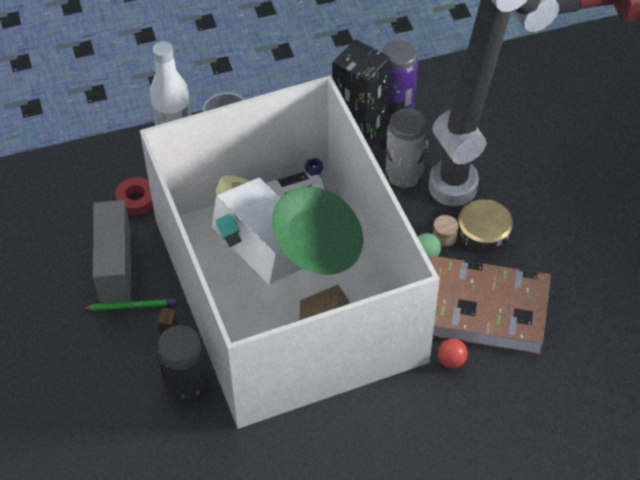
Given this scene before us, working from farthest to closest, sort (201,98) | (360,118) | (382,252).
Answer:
(201,98), (360,118), (382,252)

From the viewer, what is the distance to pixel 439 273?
1988 millimetres

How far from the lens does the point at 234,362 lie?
67.85 inches

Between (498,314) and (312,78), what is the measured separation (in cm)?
139.1

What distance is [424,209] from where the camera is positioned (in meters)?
2.10

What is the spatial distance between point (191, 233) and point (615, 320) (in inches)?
26.41

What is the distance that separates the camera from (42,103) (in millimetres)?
3164

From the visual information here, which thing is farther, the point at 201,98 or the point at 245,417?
the point at 201,98

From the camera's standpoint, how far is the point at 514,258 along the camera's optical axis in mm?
2041

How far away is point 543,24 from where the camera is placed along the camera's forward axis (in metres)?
1.96

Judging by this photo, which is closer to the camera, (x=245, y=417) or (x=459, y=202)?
(x=245, y=417)

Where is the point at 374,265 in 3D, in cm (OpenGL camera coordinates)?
(8.5, -4.0, -203.1)

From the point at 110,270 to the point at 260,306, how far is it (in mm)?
233

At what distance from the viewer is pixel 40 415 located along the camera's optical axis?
188.3cm

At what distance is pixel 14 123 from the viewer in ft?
10.26

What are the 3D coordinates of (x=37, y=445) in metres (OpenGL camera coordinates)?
(-0.402, -0.292, -1.855)

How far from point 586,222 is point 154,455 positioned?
0.78 m

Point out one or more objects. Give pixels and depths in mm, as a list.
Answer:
- block (167, 319): 1939 mm
- can (485, 225): 2035 mm
